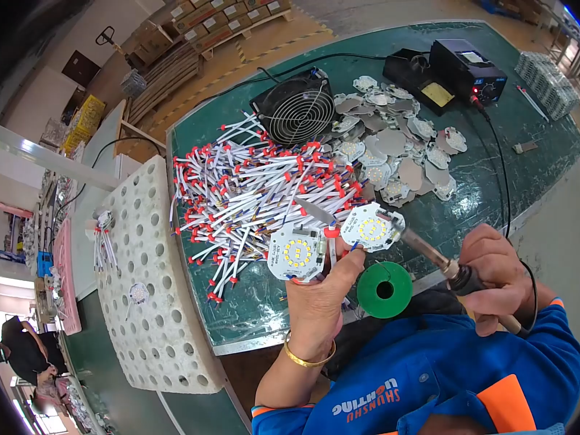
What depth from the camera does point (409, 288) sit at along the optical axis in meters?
0.23

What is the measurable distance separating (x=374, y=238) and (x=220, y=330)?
332mm

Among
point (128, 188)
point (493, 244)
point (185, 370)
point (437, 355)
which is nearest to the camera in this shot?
point (493, 244)

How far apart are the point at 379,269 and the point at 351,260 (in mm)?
91

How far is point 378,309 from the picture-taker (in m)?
0.23

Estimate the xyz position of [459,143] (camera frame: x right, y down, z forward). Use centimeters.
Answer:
(30.1, -13.5, 29.5)

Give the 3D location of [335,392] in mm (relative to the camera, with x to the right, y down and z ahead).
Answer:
(60, 243, 234)

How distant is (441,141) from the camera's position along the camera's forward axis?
0.30 metres

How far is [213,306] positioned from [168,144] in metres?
0.44

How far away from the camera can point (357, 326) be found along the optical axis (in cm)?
37.7

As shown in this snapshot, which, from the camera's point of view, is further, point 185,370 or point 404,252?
point 185,370

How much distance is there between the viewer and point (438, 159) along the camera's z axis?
0.997 ft

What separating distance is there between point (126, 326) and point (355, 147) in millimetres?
647

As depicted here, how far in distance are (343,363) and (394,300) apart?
0.800 feet

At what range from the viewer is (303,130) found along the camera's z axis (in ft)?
1.16

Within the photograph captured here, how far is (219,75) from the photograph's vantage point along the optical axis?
167.8 cm

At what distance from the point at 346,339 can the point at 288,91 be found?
0.44 m

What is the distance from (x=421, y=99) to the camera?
1.114 ft

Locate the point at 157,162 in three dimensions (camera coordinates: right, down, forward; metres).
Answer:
(-0.326, -0.135, 0.464)

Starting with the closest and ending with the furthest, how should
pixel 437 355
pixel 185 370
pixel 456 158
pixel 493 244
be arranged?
pixel 493 244 → pixel 437 355 → pixel 456 158 → pixel 185 370

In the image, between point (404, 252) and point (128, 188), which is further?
point (128, 188)

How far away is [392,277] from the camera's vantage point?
238 mm

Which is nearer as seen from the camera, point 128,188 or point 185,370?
point 185,370
